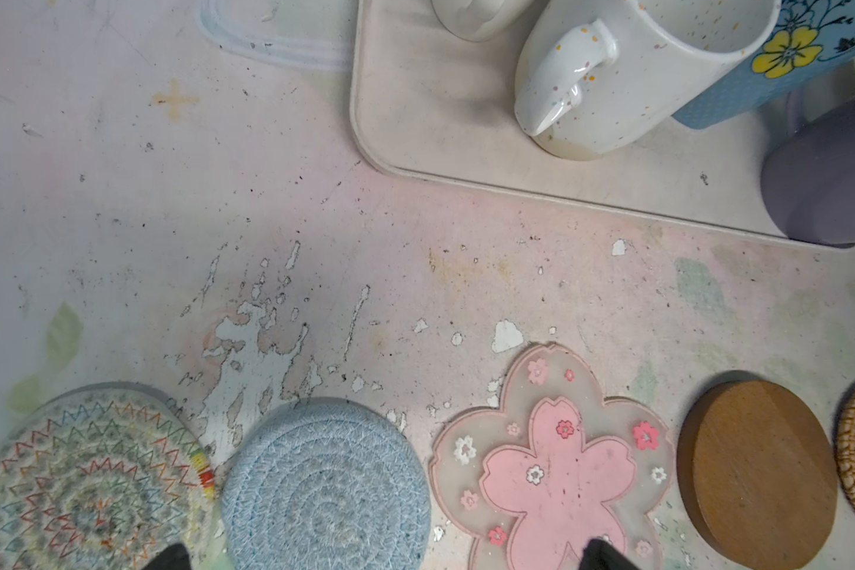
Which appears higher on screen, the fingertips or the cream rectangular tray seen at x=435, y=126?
the cream rectangular tray seen at x=435, y=126

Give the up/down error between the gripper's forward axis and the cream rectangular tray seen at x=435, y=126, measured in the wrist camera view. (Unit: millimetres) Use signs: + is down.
-80

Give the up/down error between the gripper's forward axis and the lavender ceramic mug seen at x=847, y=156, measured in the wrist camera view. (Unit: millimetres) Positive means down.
-66

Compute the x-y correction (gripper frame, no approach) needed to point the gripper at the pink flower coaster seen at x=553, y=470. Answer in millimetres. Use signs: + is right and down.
(102, 90)

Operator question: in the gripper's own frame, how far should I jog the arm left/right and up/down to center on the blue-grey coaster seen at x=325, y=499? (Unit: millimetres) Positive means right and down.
(-29, 81)

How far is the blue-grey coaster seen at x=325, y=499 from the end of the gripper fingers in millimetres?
122

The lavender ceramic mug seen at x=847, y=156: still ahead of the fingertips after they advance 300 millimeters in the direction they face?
no

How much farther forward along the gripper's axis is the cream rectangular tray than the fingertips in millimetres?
212

